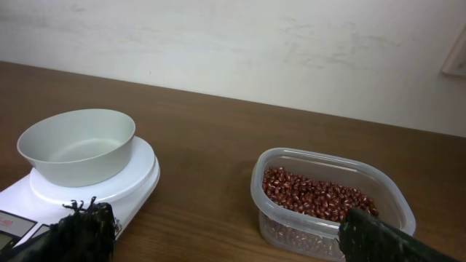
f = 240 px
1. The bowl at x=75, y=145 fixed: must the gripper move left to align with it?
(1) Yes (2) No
(1) Yes
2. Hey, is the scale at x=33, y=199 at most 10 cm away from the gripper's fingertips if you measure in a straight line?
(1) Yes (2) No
(2) No
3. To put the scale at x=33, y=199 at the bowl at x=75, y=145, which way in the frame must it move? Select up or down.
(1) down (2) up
(2) up
